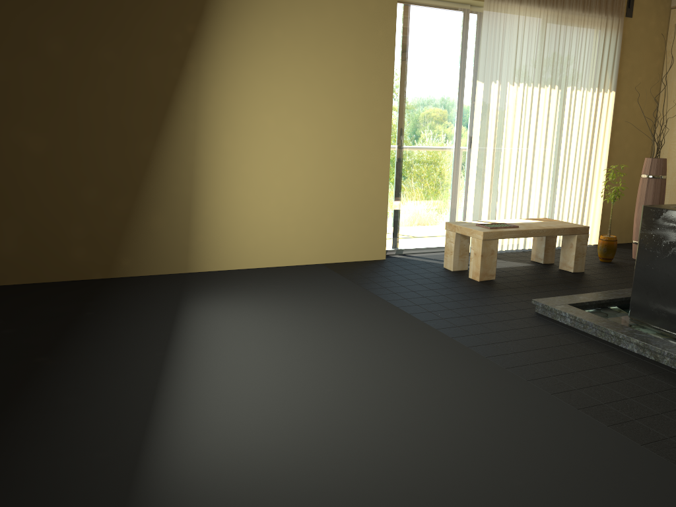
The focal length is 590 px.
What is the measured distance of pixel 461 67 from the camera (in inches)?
215

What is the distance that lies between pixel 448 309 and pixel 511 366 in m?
0.94

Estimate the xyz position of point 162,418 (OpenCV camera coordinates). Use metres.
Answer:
(-0.69, 0.69, 2.30)

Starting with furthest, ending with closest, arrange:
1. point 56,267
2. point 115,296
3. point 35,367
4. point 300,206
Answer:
point 300,206 > point 56,267 > point 115,296 > point 35,367

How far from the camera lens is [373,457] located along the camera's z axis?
2.08 meters

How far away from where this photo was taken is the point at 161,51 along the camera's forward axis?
425cm

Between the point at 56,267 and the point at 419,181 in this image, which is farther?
the point at 419,181

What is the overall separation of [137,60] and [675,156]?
5.42m

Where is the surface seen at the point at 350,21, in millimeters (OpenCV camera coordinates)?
(105, -1824, 4784)

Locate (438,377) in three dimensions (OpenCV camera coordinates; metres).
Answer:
(0.47, 0.63, 2.78)

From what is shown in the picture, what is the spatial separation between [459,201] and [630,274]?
1.66 metres

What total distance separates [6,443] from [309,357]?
1.37 meters

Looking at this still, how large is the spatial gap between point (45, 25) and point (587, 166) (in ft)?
16.7

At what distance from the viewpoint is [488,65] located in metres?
5.35

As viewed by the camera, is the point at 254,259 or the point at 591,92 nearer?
the point at 254,259

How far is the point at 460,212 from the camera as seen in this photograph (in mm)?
5814

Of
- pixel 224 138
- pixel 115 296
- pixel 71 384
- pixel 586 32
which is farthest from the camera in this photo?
pixel 586 32

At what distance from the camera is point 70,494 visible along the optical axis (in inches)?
71.6

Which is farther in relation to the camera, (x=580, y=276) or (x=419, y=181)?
(x=419, y=181)

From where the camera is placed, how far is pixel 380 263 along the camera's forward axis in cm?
518

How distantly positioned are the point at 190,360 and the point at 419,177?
10.7 feet

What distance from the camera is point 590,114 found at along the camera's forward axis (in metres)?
5.95

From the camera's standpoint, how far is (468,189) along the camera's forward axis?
5.52m
